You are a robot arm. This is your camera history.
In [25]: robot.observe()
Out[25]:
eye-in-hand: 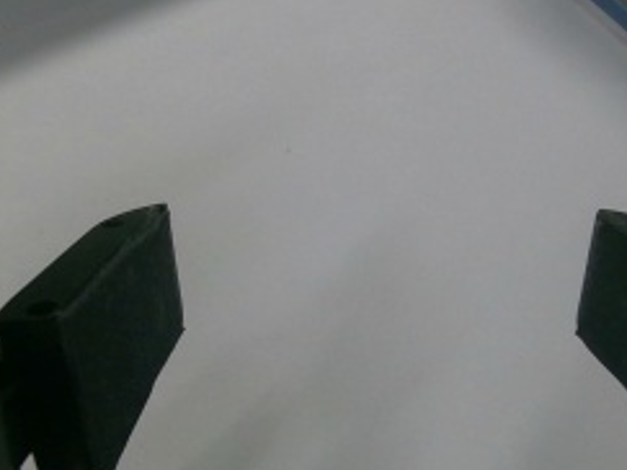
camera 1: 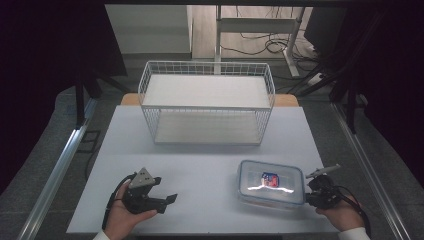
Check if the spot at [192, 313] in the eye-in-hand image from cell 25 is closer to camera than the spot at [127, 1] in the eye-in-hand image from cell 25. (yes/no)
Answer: yes
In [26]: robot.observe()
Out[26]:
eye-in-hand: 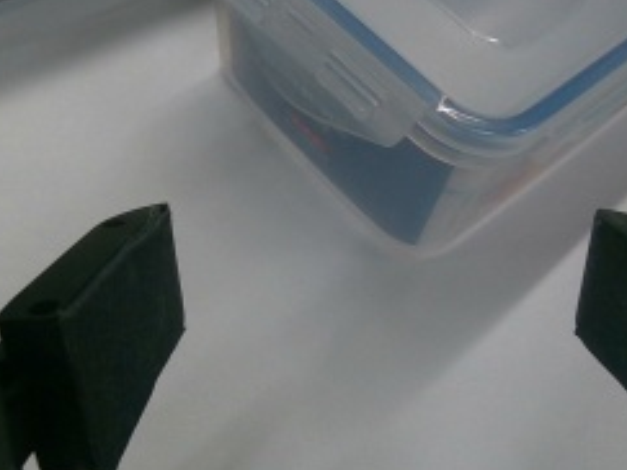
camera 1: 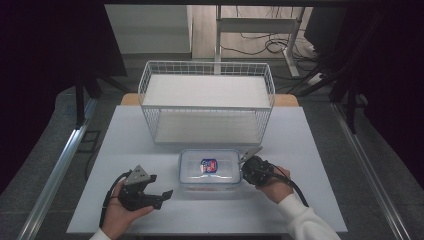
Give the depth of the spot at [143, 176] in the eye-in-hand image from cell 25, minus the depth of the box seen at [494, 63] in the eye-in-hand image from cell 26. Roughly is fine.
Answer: 6 centimeters
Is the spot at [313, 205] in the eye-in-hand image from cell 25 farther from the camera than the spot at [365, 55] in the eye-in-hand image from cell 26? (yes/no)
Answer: yes
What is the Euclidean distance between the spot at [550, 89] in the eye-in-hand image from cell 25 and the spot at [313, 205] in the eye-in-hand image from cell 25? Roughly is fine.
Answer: approx. 13 centimeters
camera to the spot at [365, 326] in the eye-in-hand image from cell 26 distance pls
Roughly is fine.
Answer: approx. 17 centimeters
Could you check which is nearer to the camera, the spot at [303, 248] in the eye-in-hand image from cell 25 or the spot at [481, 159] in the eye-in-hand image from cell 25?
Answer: the spot at [303, 248] in the eye-in-hand image from cell 25
